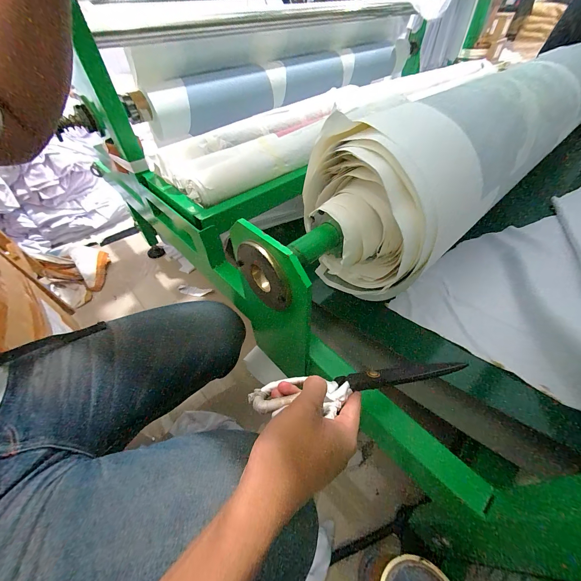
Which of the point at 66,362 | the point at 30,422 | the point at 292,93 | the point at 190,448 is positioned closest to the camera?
the point at 190,448

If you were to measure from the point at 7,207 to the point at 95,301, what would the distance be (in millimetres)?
516

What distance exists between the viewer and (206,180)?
1.758 ft

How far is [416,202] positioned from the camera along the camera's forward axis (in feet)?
1.188

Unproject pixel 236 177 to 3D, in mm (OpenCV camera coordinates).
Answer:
(-117, -243, 563)

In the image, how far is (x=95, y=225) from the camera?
1.253 metres

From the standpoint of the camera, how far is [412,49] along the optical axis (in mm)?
1455

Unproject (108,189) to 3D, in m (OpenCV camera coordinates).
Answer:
(-0.872, -0.485, 1.254)

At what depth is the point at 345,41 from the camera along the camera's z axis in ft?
3.941

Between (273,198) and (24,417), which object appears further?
(273,198)

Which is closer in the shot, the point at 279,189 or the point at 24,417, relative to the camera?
the point at 24,417

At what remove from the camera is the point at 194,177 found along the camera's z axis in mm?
535

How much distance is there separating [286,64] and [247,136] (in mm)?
705

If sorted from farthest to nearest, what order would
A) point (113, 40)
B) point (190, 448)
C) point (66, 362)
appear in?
point (113, 40) > point (66, 362) > point (190, 448)

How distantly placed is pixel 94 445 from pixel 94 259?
1.030 metres

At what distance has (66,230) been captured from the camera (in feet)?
3.945

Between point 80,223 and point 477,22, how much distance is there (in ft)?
6.851

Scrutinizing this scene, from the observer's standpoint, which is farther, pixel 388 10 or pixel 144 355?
pixel 388 10

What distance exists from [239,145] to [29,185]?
1029mm

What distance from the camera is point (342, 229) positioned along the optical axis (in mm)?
386

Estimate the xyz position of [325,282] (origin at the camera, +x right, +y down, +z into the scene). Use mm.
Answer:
(73, -17, 547)

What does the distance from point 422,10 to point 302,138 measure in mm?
1295

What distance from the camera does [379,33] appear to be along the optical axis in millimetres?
1249
